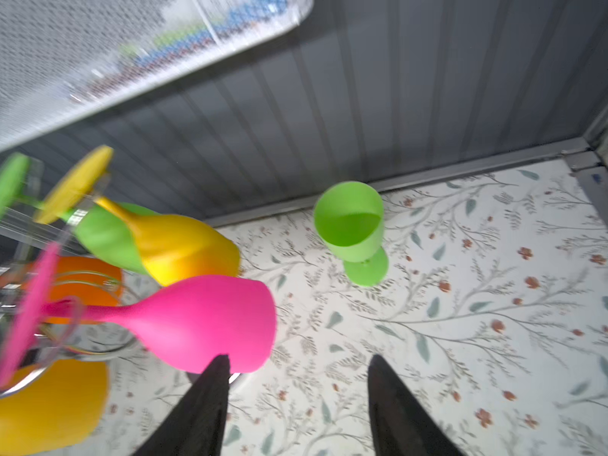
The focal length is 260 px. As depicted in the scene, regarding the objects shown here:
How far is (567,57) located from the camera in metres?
0.33

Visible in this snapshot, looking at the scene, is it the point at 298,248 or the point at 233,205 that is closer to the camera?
the point at 298,248

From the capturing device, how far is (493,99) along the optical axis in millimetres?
372

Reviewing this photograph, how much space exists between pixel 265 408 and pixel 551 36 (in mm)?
596

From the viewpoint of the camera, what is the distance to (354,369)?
381mm

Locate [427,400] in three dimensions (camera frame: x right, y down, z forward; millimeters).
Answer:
(159, 210, 340)

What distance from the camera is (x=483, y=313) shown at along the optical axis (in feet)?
1.18

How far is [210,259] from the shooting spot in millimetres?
280

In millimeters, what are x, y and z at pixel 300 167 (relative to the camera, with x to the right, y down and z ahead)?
(-9, -109, 488)

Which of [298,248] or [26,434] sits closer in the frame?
[26,434]

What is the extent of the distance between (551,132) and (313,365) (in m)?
0.52

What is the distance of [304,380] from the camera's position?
39.7cm

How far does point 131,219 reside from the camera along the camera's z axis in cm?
24.2

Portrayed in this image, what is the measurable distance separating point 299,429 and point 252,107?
17.48 inches

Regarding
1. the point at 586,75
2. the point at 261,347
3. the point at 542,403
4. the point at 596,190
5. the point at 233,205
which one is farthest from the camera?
the point at 233,205

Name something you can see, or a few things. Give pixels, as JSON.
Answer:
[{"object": "green wine glass", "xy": [350, 227]}]

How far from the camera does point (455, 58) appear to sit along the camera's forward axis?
321 mm

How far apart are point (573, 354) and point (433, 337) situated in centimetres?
14.9
